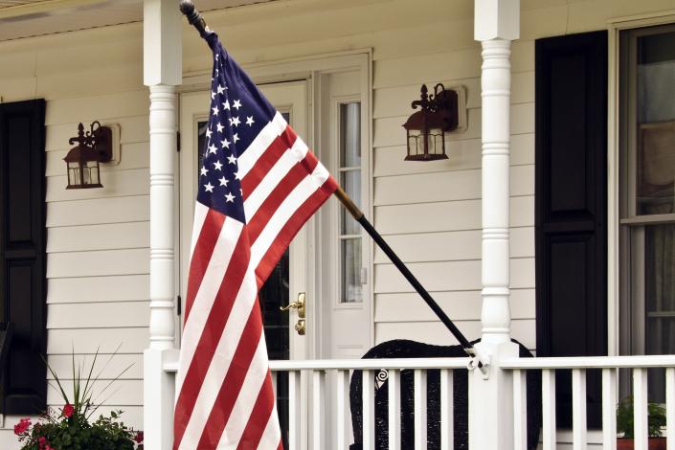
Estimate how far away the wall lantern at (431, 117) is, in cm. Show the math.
Edge pixels: (424, 84), (424, 161)
Real size ≈ 39.6 cm
Apparent size = 161 - 84 = 77 px
Focal length ≈ 2540 px
Depth = focal length × real size / apparent size = 2540 × 39.6 / 77 = 1306.3 cm
